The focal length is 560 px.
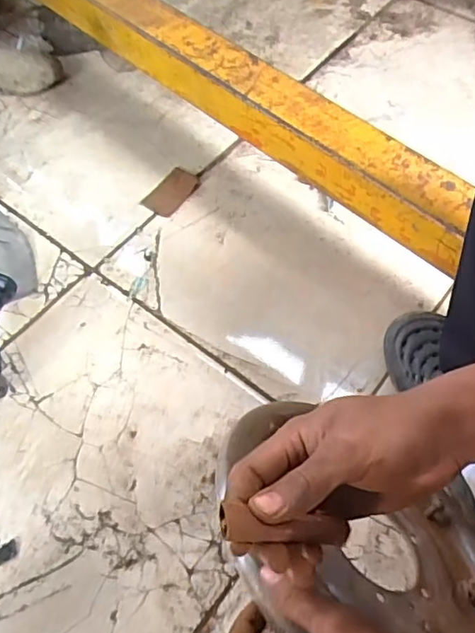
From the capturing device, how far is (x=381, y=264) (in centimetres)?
74.9

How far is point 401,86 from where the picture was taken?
35.58 inches

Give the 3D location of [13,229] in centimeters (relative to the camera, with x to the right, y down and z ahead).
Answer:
(-30.3, -11.8, 76.8)

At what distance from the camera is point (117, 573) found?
0.570 meters

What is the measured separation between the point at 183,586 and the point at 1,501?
21.5 centimetres

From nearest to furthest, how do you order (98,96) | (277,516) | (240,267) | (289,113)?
1. (277,516)
2. (289,113)
3. (240,267)
4. (98,96)

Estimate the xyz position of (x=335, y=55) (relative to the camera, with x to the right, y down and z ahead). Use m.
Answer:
(0.168, -0.449, 0.958)

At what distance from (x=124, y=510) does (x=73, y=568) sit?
73 millimetres

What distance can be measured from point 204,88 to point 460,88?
0.448 meters

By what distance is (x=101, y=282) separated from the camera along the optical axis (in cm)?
74.5

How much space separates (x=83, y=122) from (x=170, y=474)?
1.858ft

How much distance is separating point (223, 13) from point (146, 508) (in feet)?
2.794

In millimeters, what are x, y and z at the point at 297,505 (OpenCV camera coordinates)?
(32, 99, 292)

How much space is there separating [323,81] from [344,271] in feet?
1.203

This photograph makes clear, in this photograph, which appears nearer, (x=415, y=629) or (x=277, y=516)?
(x=277, y=516)

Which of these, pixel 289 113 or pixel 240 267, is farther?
pixel 240 267

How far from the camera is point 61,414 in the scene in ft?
2.145

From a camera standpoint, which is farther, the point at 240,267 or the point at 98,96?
the point at 98,96

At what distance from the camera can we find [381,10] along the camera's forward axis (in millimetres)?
1007

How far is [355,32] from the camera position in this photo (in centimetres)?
97.8

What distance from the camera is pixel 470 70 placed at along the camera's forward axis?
910 mm

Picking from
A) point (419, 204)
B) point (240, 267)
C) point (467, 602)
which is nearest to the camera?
point (467, 602)

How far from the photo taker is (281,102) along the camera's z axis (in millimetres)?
678
